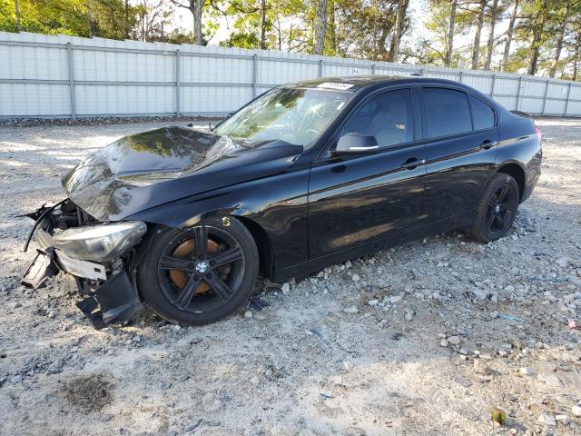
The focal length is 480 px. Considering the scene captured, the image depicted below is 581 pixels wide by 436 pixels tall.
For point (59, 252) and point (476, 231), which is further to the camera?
point (476, 231)

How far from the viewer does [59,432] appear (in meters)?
2.36

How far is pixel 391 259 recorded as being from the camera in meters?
4.67

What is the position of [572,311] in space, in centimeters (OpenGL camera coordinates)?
(223, -74, -384)

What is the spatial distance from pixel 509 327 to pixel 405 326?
777mm

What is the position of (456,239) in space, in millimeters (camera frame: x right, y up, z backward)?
(1806, -233, -5281)

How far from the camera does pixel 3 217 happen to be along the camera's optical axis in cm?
534

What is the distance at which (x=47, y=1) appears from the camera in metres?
32.0

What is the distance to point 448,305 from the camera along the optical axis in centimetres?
388

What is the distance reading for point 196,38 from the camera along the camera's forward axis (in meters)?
22.2

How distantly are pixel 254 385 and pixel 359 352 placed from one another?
0.76 metres

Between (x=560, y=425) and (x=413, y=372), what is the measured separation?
806 millimetres

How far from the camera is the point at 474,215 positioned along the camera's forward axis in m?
4.95

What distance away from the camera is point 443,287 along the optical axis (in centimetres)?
420

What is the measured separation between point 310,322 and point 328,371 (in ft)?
1.96

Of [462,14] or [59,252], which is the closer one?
[59,252]

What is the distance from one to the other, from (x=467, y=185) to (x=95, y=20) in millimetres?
34657

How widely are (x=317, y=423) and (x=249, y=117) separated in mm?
2916

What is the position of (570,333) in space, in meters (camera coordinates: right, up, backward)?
(2.03, -0.84, -3.52)

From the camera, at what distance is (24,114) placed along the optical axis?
1386 cm

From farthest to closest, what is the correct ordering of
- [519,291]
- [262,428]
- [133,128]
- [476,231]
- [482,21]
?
[482,21] > [133,128] > [476,231] > [519,291] > [262,428]

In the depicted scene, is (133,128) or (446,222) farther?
(133,128)

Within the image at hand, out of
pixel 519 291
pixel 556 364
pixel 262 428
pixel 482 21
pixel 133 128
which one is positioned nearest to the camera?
pixel 262 428
